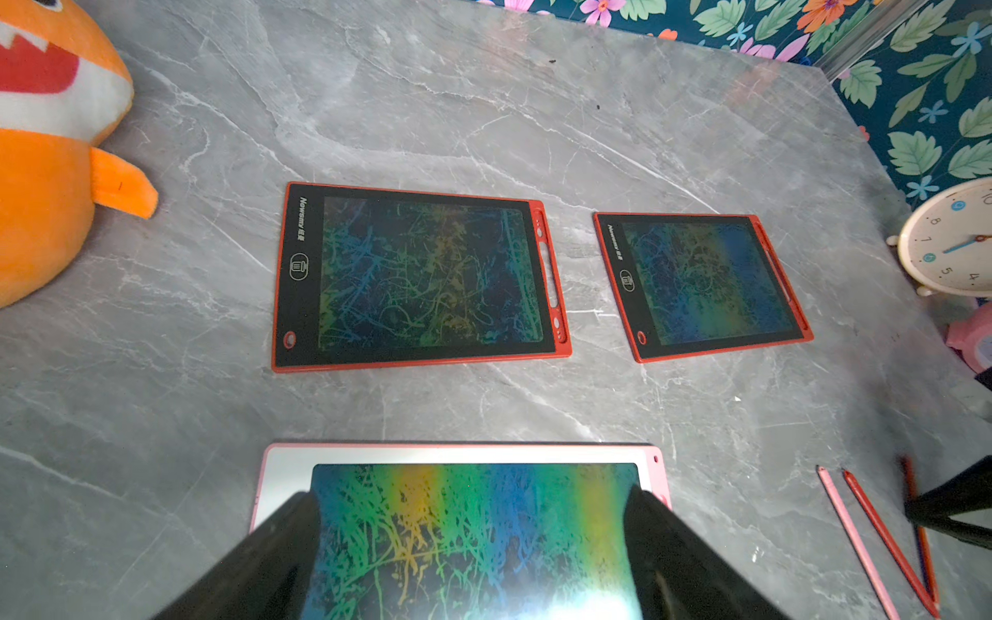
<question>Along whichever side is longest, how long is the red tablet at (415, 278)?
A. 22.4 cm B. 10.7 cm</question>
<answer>A</answer>
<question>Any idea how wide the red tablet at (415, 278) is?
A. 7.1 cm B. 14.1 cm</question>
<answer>B</answer>
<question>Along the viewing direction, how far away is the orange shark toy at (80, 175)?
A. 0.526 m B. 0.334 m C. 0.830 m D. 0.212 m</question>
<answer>D</answer>
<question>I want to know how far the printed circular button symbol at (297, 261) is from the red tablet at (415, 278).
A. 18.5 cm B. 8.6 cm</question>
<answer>B</answer>
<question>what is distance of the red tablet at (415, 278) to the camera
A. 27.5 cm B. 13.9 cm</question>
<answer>A</answer>
